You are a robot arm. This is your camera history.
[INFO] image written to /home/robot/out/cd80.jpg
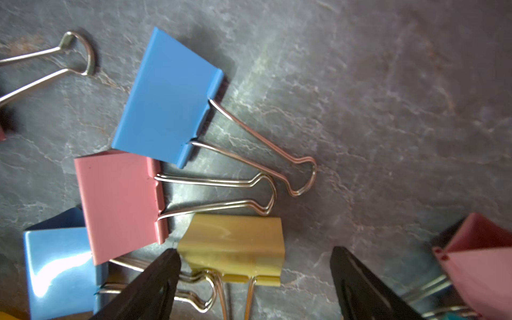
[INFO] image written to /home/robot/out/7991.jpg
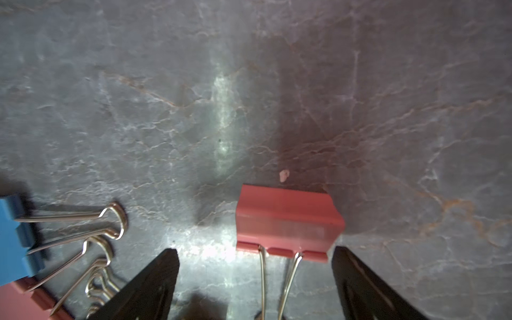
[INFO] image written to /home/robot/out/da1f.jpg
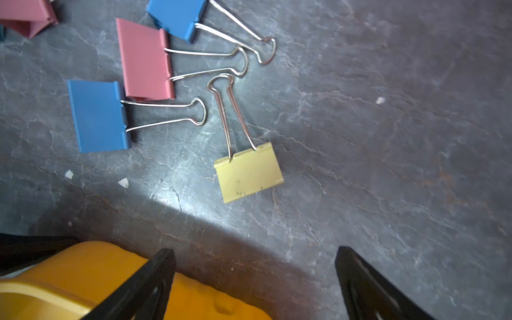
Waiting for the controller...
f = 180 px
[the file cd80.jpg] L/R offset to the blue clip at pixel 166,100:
4cm to the left
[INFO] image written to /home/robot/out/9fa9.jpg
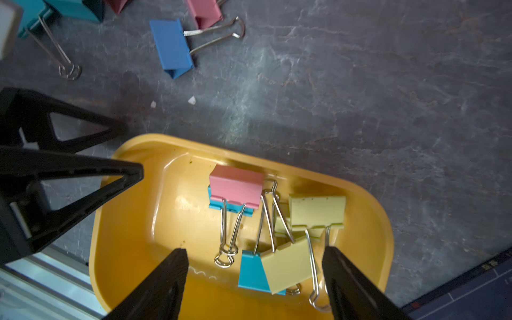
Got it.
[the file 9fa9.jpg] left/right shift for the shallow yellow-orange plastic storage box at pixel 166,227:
11cm to the left
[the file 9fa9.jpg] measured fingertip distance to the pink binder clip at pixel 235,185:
8cm
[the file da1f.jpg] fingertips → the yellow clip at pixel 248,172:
6cm
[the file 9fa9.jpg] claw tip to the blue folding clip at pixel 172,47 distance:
21cm
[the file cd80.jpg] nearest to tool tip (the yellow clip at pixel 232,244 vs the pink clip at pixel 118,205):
the yellow clip
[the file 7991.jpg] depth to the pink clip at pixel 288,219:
9cm
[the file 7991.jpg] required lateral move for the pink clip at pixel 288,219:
right
